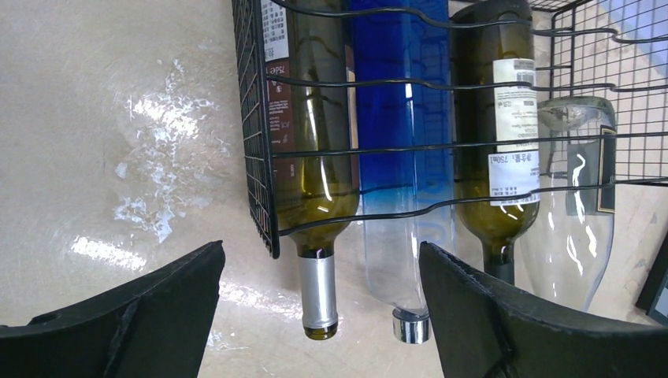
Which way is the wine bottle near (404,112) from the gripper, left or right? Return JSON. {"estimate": "right"}
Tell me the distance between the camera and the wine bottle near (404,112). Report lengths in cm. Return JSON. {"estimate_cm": 25.4}
